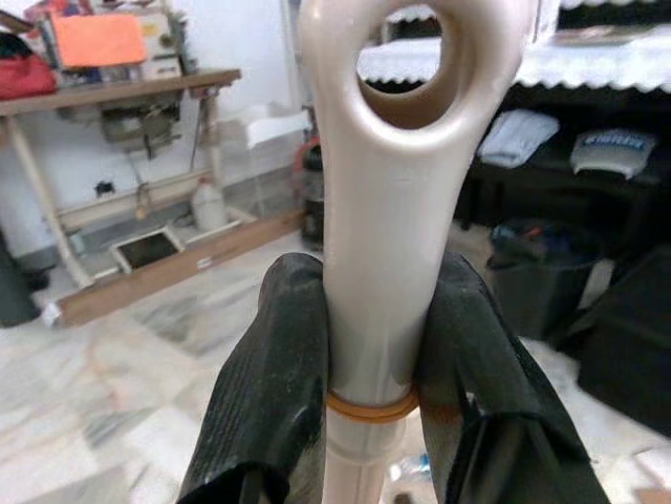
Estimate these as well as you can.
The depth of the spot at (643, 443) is 89.8 cm.
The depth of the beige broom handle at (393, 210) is 6.4 cm.
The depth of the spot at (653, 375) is 87.0 cm.
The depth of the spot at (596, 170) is 106.9 cm.
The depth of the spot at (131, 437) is 100.8 cm.
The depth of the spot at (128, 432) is 102.0 cm.
